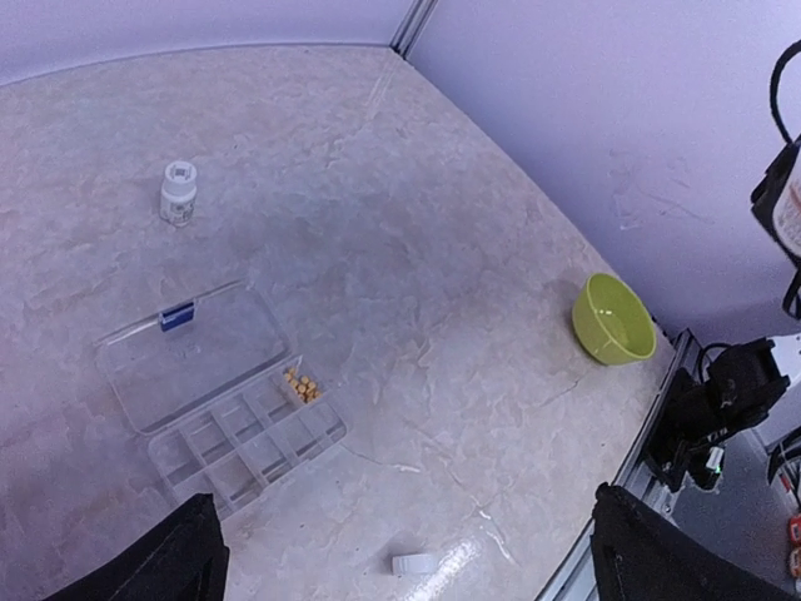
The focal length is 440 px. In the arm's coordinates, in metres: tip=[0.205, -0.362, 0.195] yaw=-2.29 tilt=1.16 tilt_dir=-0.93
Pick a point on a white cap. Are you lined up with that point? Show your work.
White cap: pixel (423, 562)
Going straight down, the gripper lands at: (273, 560)
Offset right in the image ≈ 0.101 m
Offset up in the image ≈ 0.005 m
Image right, in the arm's axes = (cos(yaw), sin(yaw)) = (cos(-2.29), sin(-2.29)) = (-0.659, -0.752)
Image up, in the arm's axes = (-sin(yaw), cos(yaw)) = (0.752, -0.659)
Move = offset right * image right + offset up * image up = 0.101 * (-0.659, -0.752) + 0.005 * (0.752, -0.659) = (-0.063, -0.079) m
Goal = tip + move = (0.205, -0.362) + (-0.063, -0.079) = (0.142, -0.441) m
Length of the move = sqrt((-0.063)^2 + (-0.079)^2) = 0.101 m
Lined up (within 0.02 m)? 0.101 >= 0.02, so no
